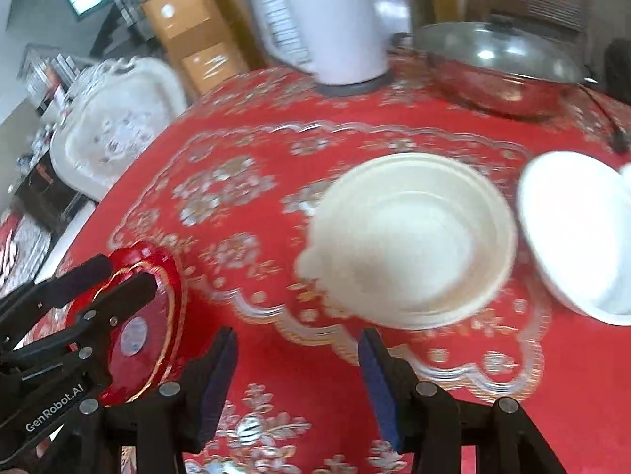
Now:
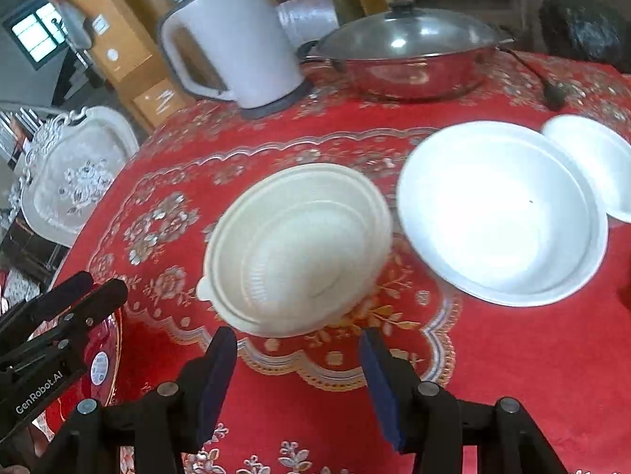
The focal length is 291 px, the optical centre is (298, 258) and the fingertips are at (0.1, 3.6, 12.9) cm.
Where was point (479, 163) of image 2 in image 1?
[573, 191]
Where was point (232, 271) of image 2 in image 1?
[336, 249]
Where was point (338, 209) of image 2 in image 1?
[449, 205]
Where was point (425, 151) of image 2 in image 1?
[537, 170]
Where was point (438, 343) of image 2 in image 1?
[530, 350]
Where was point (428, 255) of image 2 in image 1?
[544, 268]
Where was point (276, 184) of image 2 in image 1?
[386, 166]
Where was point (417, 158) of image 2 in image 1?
[531, 174]
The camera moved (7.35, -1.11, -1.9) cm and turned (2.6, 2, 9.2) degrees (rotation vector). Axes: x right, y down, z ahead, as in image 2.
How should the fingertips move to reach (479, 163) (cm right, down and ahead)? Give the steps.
Same point in image 1: (573, 191)
Lens distortion: too large to triangulate
Depth ≈ 19.0 cm
Right of the camera ≈ 14.4 cm
Down from the camera ≈ -7.5 cm
From the fingertips = (right, down, depth) - fingertips = (14.4, -7.5, 19.0) - (0.1, 3.6, 12.9) = (14.3, -11.1, 6.1) cm
Between the fingers? no
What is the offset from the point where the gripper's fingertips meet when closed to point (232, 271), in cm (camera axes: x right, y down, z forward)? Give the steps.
Same point in image 1: (336, 249)
Lens distortion: small
With the camera's turn undone = (336, 249) rotated by (-2.6, -2, -9.2) degrees = (325, 257)
Shift in x = 325 - 232 = 93 px
Pixels from centre = 325 - 298 = 27 px
Depth = (focal length * move right - pixels from centre * move ahead) / shift = (291 * 7.35 - 27 * (-1.9)) / 93 = (2138.85 - (-51.3)) / 93 = 2190.15 / 93 = 23.6 cm
Right of the camera = (x - centre x) * depth / focal length = (232 - 298) * 23.6 / 291 = -5.4 cm
Down from the camera = (y - centre y) * depth / focal length = (271 - 258) * 23.6 / 291 = 1.1 cm
From the fingertips = (right, down, depth) - fingertips = (-5.4, 1.1, 23.6) - (0.1, 3.6, 12.9) = (-5.5, -2.5, 10.7) cm
Between the fingers? no
